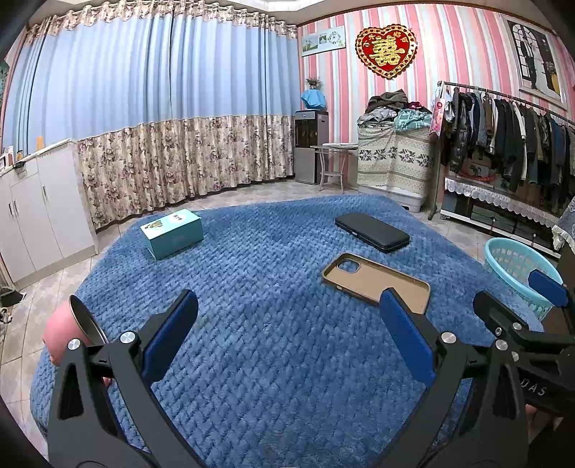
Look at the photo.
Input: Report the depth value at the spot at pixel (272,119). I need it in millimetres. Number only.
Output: 2788
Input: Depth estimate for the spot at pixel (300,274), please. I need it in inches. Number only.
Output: 12.6
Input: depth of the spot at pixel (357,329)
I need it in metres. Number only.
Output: 0.219
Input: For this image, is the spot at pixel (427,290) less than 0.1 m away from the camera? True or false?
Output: false
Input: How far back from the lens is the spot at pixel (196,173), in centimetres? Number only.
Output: 236.9
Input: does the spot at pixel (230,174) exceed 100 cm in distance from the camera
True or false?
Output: true
